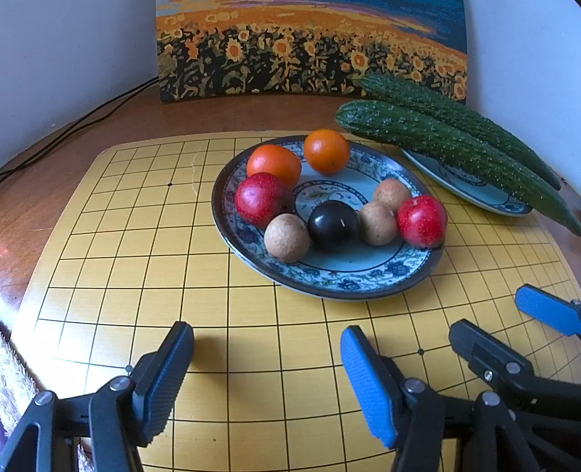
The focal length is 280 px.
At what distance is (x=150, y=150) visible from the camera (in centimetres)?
22.7

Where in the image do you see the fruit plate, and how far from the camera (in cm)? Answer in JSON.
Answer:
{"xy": [323, 283], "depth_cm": 13.4}

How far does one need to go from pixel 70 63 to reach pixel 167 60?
0.527 ft

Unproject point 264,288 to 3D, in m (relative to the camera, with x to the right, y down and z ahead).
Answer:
(-0.013, 0.027, 0.141)

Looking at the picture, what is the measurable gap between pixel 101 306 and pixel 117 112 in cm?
32.3

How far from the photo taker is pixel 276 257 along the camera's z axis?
13.8 cm

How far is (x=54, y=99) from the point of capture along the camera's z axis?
26.5 cm

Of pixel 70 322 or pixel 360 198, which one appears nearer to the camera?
pixel 70 322

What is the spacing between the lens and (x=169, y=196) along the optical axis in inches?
7.26

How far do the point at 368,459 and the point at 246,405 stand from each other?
2.30 inches

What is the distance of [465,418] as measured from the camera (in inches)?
2.33

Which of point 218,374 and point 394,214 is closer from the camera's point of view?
point 218,374

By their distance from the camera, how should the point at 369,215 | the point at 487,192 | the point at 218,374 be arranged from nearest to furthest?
the point at 218,374 → the point at 369,215 → the point at 487,192

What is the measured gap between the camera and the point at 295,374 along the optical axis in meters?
0.112

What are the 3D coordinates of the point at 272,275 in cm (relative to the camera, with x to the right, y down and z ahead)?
(-0.8, 1.8, 12.6)

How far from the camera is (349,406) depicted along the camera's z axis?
103 millimetres

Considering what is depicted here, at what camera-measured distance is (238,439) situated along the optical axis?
0.294 feet

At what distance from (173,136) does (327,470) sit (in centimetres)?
29.4
